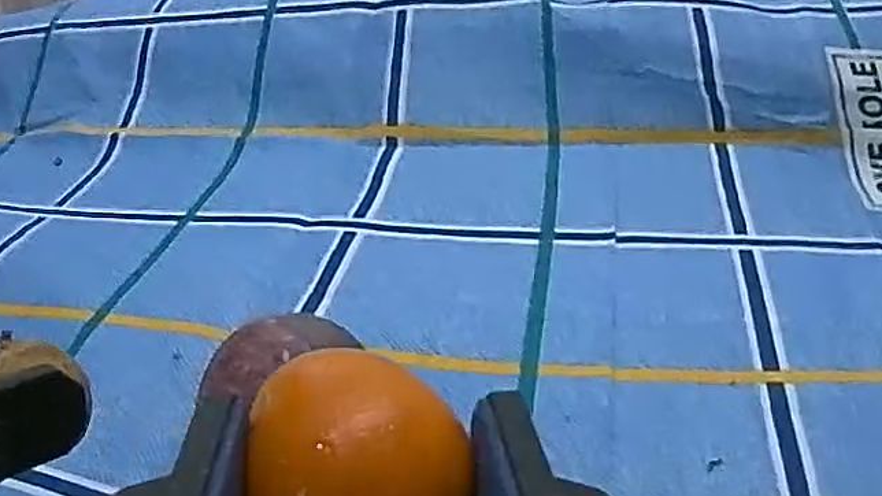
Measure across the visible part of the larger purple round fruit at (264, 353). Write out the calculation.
Physical span: about 3.7 cm
Opposite edges: (200, 384), (332, 321)
Span in the image = sqrt((332 - 200)^2 + (384 - 321)^2) = 146 px
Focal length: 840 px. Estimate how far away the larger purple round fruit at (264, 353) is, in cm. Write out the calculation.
Distance = focal length * physical span / span in the image = 840 * 3.7 / 146 = 21.3 cm
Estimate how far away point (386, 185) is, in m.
0.370
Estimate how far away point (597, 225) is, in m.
0.319
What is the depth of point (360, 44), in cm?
43.4
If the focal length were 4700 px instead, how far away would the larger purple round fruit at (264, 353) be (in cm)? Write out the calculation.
Distance = focal length * physical span / span in the image = 4700 * 3.7 / 146 = 119.1 cm
